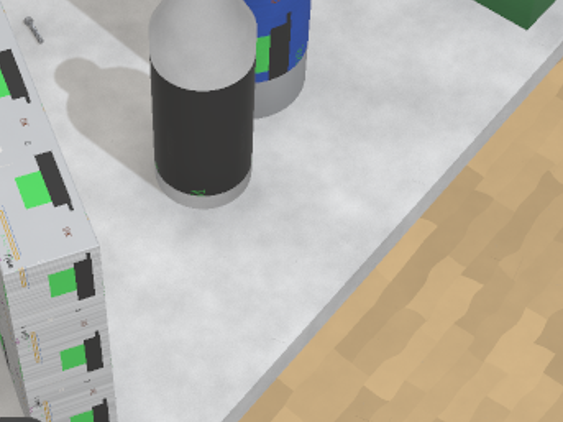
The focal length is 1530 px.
the surface at (494, 288) range from camera: 200.9 centimetres.
the bottle located at (202, 81) observed depth: 93.3 centimetres.
camera range to the surface at (133, 43): 112.7 centimetres.
the surface at (133, 43)–the bottle located at (202, 81) distance: 20.8 centimetres.
sensor-to-surface at (315, 120) distance: 109.1 centimetres.
